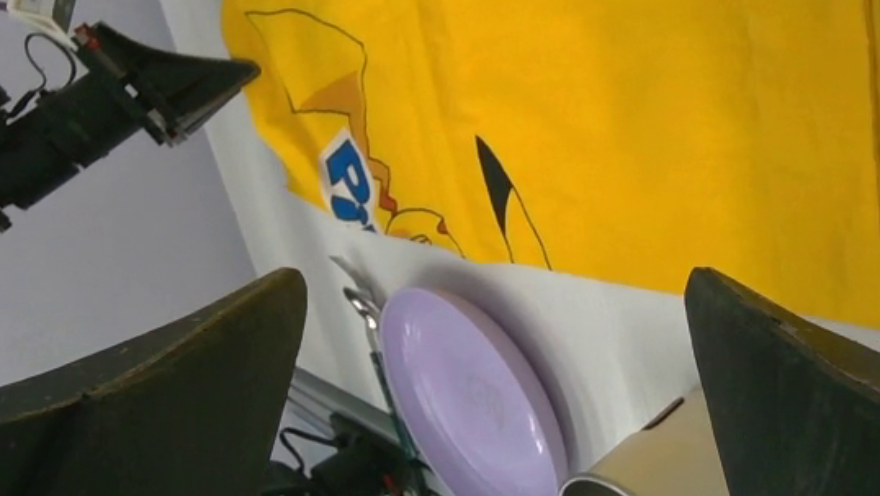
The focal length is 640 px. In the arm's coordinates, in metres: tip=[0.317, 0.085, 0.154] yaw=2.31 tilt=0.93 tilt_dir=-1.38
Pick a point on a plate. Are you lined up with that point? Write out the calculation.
Plate: pixel (475, 410)
Where the gripper would land, going straight down: (782, 140)
Gap right in the picture ~ -0.195 m
Gap up in the picture ~ -0.279 m
Picture right, in the arm's axes = (cos(yaw), sin(yaw)) = (cos(2.31), sin(2.31)) = (-0.674, 0.739)
Picture up, in the arm's axes = (-sin(yaw), cos(yaw)) = (-0.739, -0.674)
Move = gap right * picture right + gap up * picture up = -0.195 * (-0.674, 0.739) + (-0.279) * (-0.739, -0.674) = (0.338, 0.044) m
Goal = tip + move = (0.317, 0.085) + (0.338, 0.044) = (0.655, 0.129) m
Length of the move = sqrt(0.338**2 + 0.044**2) = 0.341 m
Lined up (within 0.02 m)? 0.341 >= 0.02, so no
